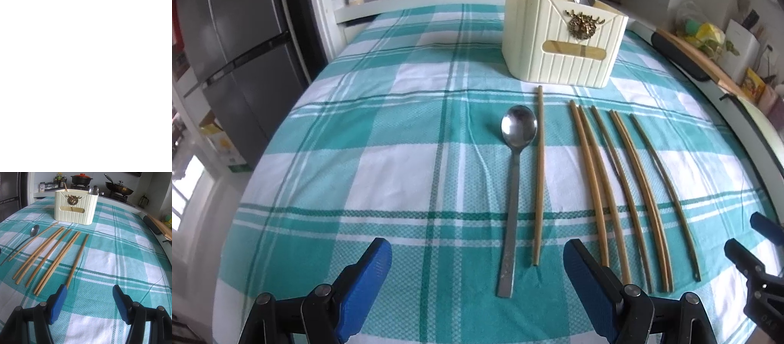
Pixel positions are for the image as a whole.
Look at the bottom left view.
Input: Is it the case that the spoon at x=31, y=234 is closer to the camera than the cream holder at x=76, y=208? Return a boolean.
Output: True
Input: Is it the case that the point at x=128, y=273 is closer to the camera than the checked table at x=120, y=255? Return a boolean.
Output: True
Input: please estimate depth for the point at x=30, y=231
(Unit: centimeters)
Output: 27.9
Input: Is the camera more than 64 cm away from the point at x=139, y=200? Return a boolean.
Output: True
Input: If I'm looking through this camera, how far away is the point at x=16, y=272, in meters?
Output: 0.162
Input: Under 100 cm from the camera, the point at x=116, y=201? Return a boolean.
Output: True
